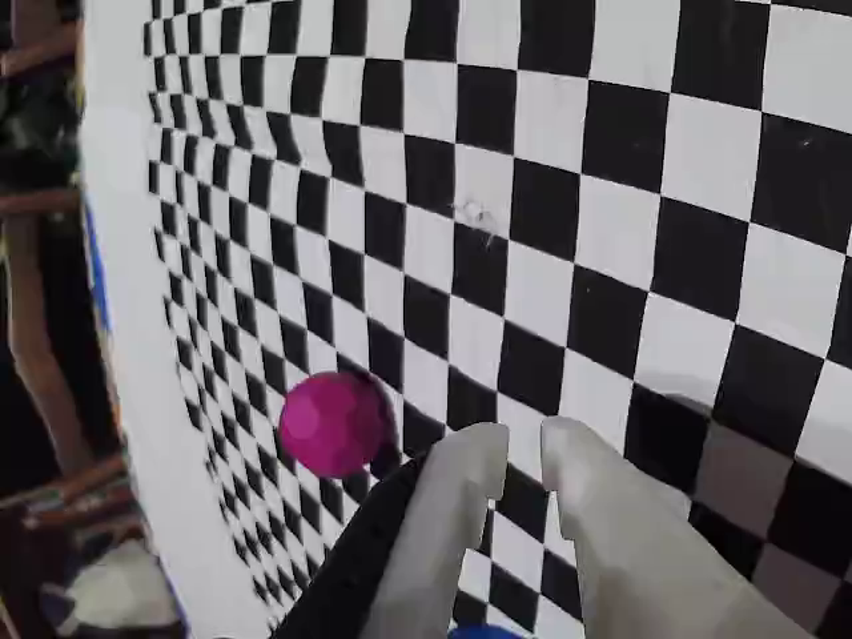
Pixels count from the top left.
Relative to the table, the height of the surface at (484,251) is 0.0 cm.
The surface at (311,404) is 2.6 cm above the table.
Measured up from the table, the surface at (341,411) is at 1.9 cm.
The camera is 11.8 cm above the table.
